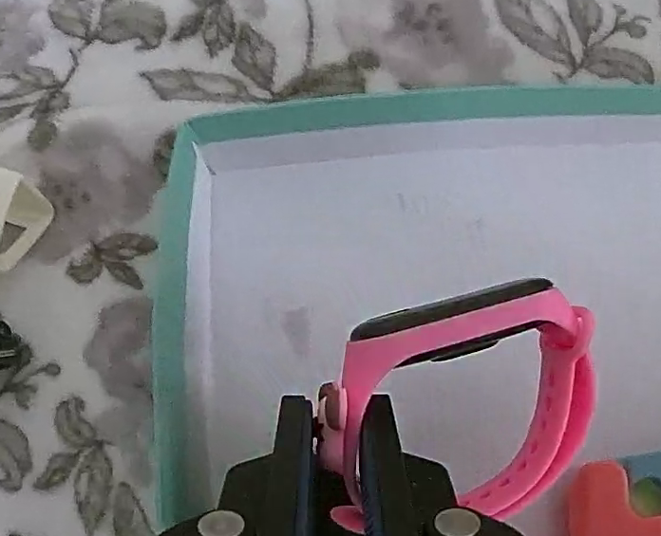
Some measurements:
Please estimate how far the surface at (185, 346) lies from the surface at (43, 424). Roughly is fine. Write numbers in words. six centimetres
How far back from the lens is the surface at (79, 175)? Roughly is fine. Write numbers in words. twenty-one centimetres
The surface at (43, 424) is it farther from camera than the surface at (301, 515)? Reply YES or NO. YES
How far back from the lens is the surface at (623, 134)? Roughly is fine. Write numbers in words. nineteen centimetres
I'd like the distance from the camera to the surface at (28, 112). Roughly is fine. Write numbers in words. twenty-three centimetres
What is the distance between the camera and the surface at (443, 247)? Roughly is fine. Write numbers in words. nineteen centimetres
